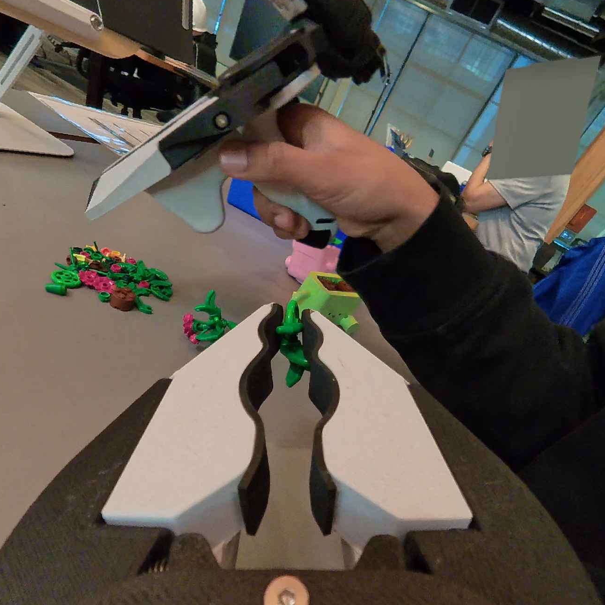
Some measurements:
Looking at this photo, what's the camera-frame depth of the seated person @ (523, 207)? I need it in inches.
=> 70.6 in.
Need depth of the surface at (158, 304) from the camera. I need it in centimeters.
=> 28.9 cm.
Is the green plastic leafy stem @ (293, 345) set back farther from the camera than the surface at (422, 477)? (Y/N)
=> Y.
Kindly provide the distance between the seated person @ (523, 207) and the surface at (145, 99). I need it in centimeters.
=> 235.6 cm.
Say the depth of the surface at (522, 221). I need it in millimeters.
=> 1810 mm.
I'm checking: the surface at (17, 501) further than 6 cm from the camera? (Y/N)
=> Y.
